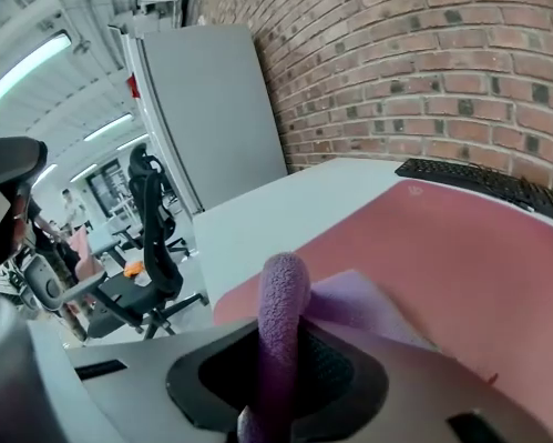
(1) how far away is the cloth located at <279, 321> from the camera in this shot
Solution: 8.3 cm
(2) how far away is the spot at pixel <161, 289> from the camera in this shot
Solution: 73.1 cm
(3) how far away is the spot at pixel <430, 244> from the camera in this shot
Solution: 15.3 cm
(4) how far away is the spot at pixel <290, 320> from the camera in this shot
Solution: 8.4 cm
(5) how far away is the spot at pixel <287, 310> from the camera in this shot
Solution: 8.6 cm
